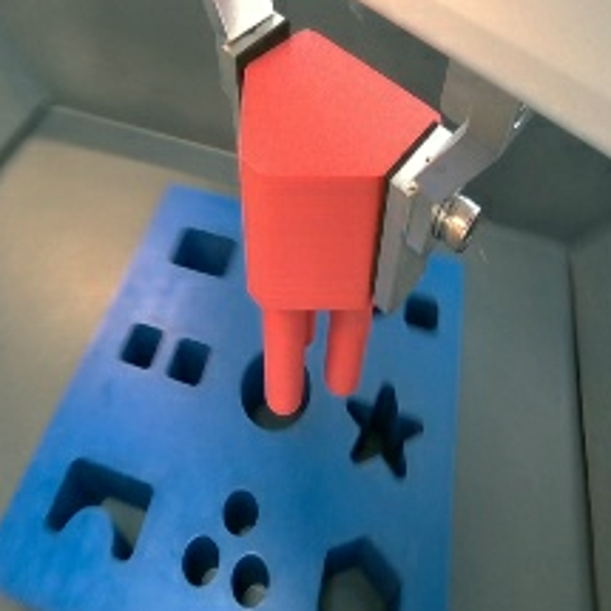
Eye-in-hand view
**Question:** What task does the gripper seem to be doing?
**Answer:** It seems to be trying to fit the red pronged piece into matching holes in the blue board.

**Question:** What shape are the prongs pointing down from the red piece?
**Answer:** Rounded cylinders

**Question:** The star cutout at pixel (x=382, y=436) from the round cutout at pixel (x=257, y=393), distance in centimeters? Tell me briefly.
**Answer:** Roughly 8.7 cm in a straight line.

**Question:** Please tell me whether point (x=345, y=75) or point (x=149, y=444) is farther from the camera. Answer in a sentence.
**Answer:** Point (x=149, y=444) is the farther one.

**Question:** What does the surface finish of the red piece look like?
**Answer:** Matte, with faint fine lines

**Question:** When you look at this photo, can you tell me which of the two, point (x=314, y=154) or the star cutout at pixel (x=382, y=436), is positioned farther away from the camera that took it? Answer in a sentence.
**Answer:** The star cutout at pixel (x=382, y=436) is the farther one.

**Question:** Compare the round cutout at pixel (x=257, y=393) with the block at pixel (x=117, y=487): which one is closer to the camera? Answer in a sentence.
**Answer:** The block sits closer.

